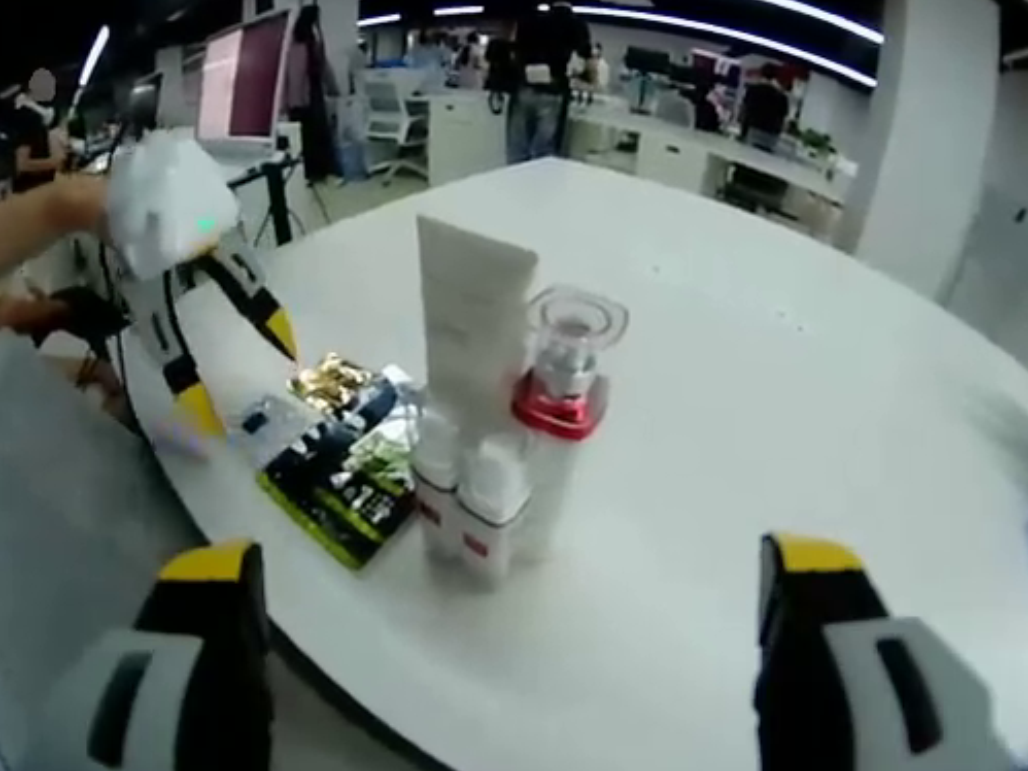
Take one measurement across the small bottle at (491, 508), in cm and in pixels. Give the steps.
Actual size ≈ 3.1 cm
Edges: (457, 499), (523, 517)
Size in the image = √((523 - 457)² + (517 - 499)²) = 68 px
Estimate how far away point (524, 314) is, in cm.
16.8
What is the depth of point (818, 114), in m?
3.468
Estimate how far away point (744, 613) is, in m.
0.208
